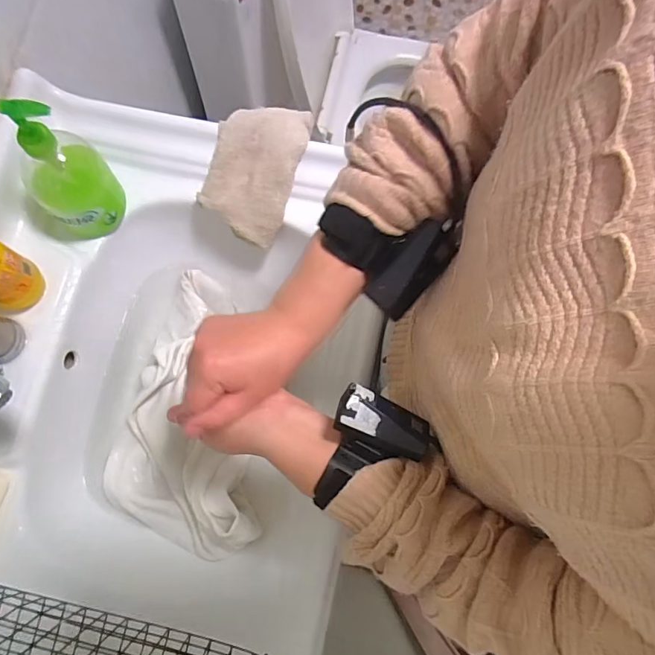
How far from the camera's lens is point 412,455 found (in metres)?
0.320

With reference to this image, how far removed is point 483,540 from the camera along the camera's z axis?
11.04 inches

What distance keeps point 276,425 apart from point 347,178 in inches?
7.55

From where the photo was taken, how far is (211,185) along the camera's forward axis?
21.56 inches

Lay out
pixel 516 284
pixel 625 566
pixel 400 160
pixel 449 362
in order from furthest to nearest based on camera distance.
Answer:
pixel 400 160 → pixel 449 362 → pixel 516 284 → pixel 625 566

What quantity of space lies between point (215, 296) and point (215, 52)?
19.70 inches

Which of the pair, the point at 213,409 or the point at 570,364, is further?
the point at 213,409

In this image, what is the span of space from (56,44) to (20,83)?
285 mm

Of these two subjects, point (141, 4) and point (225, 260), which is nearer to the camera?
point (225, 260)

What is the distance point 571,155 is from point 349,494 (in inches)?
9.18

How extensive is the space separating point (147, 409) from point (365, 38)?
1013mm

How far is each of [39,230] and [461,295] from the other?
1.629ft

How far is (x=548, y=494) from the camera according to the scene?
191 mm

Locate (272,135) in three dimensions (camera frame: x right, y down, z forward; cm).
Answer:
(-6.3, -21.4, 53.3)

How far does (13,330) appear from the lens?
481mm

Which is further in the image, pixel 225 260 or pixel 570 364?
pixel 225 260

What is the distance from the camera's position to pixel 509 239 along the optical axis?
0.725 feet

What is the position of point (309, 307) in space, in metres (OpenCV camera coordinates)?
(-0.015, -0.014, 0.348)

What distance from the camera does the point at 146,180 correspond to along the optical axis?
575 millimetres

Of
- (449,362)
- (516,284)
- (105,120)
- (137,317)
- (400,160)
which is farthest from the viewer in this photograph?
(137,317)

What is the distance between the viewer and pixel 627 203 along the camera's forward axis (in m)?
0.184

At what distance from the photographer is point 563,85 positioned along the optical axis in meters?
0.207

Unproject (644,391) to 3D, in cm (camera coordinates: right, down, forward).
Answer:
(12.0, 2.5, 17.3)
